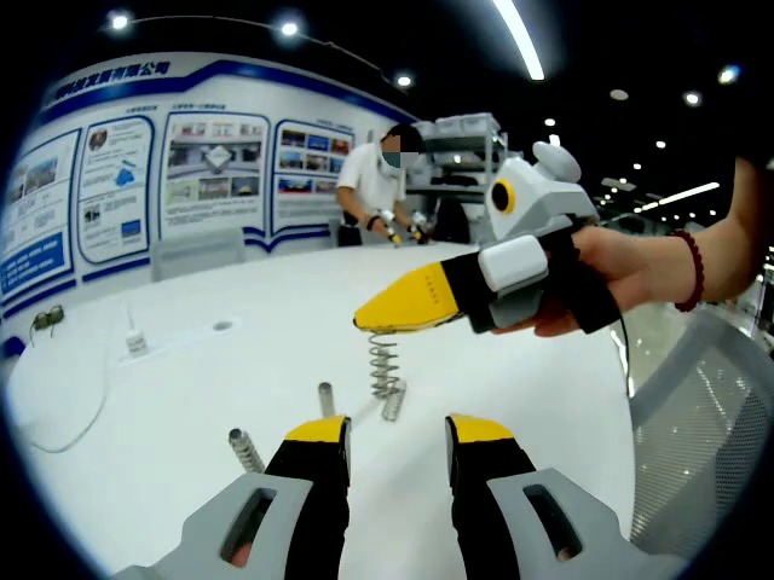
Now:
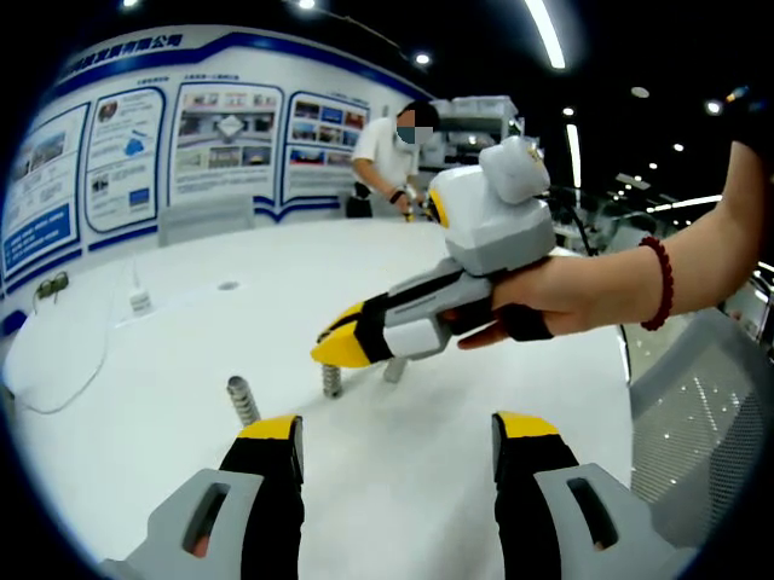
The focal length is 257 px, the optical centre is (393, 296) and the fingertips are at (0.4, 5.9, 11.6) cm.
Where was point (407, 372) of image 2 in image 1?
[404, 410]
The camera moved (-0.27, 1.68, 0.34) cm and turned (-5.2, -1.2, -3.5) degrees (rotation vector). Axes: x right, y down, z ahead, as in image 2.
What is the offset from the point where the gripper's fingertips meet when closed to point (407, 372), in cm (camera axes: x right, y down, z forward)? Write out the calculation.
Match in image 1: (404, 410)
Lens distortion: too large to triangulate
Estimated depth: about 24.7 cm
Right of the camera: about 1.4 cm
Down from the camera: about 7.6 cm
Offset = (right, down, depth) - fingertips = (1.4, 7.6, 24.7) - (0.4, 5.9, 11.6) = (1.0, 1.7, 13.1) cm
Would the fingertips close on that exact spot? no
